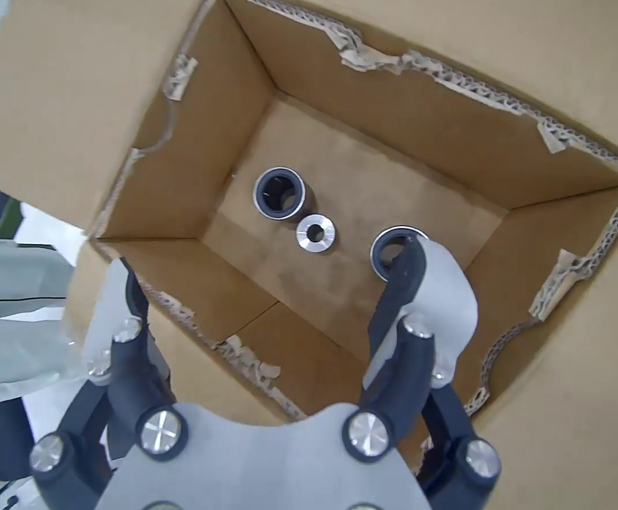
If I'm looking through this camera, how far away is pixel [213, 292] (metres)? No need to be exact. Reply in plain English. The camera is separated from pixel [213, 292] by 0.26 m.
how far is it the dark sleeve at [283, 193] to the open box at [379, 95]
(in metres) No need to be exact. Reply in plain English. Going straight from the dark sleeve at [283, 193] to the open box at [379, 95] covers 0.13 m.
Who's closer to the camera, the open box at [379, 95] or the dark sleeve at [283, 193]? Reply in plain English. Depth-wise, of the open box at [379, 95] and the dark sleeve at [283, 193], the nearer is the open box.
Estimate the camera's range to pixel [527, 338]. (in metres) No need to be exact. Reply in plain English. The distance from the camera to pixel [527, 338] is 0.16 m.
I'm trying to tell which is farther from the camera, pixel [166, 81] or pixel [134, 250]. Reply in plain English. Given pixel [166, 81] and pixel [134, 250], the farther one from the lens is pixel [134, 250].
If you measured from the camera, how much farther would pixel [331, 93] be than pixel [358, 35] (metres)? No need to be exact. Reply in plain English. The depth of pixel [331, 93] exceeds that of pixel [358, 35] by 0.09 m.
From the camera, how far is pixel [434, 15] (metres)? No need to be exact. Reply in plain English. Looking through the camera, pixel [434, 15] is about 0.14 m away.
